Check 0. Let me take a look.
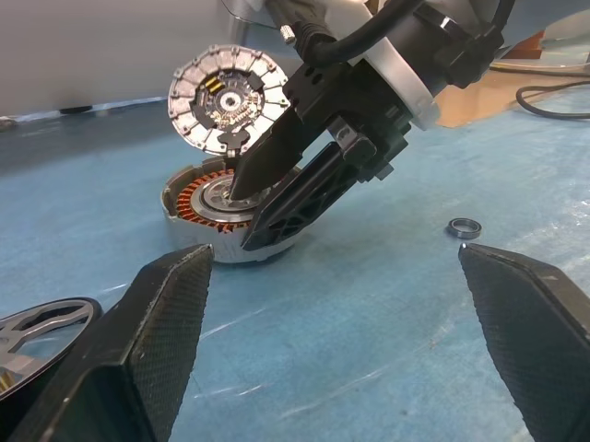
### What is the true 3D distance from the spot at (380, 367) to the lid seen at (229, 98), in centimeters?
roughly 19.3cm

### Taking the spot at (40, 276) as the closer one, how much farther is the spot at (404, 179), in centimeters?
Roughly 7.9cm.

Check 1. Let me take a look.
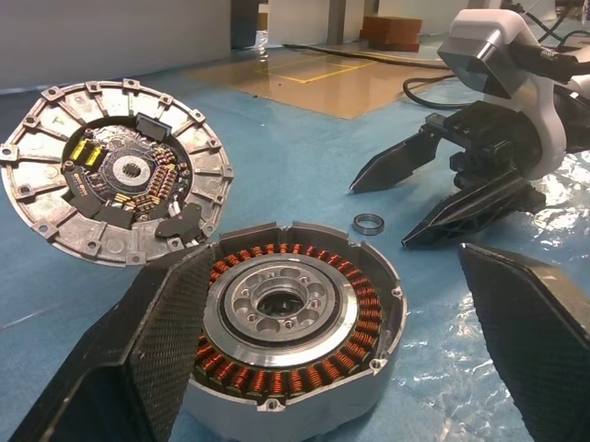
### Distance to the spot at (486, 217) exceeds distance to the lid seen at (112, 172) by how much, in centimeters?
Just about 5.9cm.

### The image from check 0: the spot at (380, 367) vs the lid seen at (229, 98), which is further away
I'd go with the lid seen at (229, 98).

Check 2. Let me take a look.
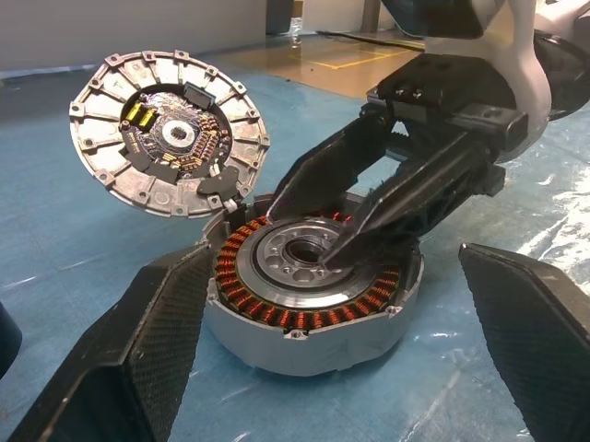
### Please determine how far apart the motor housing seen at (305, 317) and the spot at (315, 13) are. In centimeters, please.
It comes to 91.6cm.

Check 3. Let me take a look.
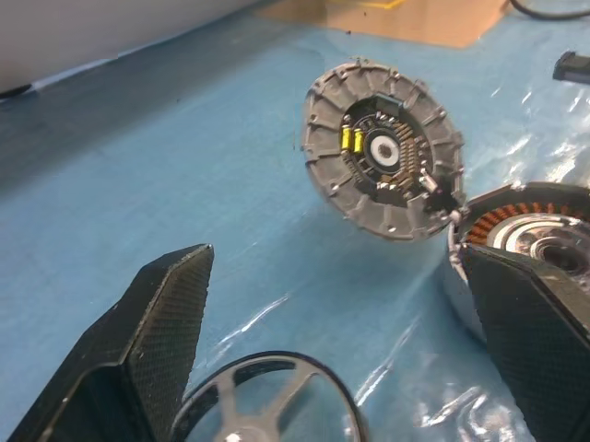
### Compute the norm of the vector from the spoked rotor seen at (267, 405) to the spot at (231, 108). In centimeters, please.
approx 28.5cm

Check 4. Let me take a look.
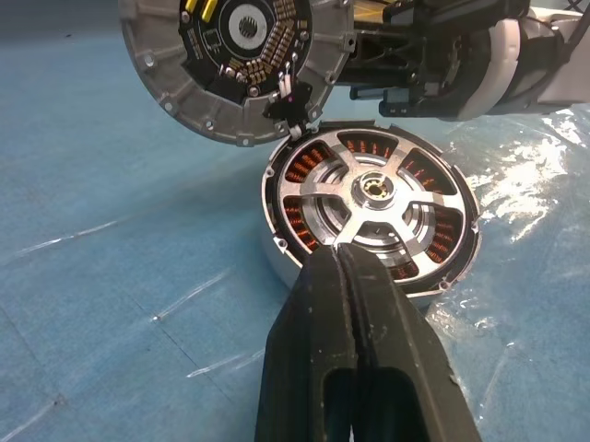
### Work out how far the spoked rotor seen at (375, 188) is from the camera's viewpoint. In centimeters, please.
15.1cm from the camera.

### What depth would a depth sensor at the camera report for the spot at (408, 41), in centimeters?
It's about 16.7cm away.

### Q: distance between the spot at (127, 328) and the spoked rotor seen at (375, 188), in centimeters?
That's roughly 11.0cm.

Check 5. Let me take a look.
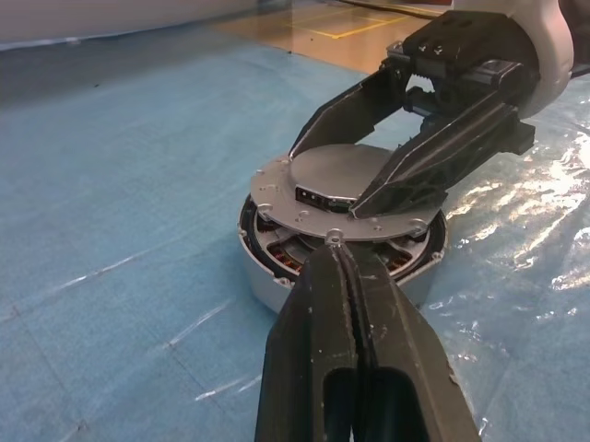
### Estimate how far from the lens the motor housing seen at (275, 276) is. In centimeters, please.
It's about 14.1cm away.

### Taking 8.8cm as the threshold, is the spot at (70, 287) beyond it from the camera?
yes

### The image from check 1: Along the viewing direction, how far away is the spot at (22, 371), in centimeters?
It's roughly 14.3cm from the lens.

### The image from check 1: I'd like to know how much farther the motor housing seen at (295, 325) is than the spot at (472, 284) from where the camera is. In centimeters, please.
by 3.6cm

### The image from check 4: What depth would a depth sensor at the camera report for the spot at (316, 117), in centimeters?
Its depth is about 15.9cm.

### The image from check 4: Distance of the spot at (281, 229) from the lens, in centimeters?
Somewhere near 13.9cm.

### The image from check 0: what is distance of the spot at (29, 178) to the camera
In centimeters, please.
Maybe 35.4cm.

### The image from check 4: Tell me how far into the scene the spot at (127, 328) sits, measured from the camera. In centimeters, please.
Close to 13.1cm.

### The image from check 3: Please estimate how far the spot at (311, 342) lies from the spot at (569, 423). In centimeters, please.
~11.9cm

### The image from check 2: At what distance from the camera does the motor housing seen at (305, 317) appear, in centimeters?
It's 12.6cm away.

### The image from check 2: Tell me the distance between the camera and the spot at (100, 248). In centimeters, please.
That's 19.8cm.

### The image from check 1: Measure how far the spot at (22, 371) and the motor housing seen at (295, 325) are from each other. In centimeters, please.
Looks like 11.3cm.

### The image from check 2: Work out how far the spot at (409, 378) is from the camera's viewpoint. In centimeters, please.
Depth: 13.4cm.

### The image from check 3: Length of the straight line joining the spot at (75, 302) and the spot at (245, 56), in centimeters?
Just about 36.0cm.

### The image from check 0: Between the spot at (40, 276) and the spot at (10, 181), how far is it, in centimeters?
20.0cm or so.

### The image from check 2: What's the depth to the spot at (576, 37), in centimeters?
15.7cm, roughly.

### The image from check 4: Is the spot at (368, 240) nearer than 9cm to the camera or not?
no

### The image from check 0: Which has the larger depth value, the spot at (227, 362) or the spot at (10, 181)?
It's the spot at (10, 181).

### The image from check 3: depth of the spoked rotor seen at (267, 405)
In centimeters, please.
The camera is 15.4cm from the spoked rotor seen at (267, 405).

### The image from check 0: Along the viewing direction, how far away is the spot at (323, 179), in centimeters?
It's about 16.9cm away.

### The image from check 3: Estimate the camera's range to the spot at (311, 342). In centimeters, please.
I'd estimate 17.2cm.

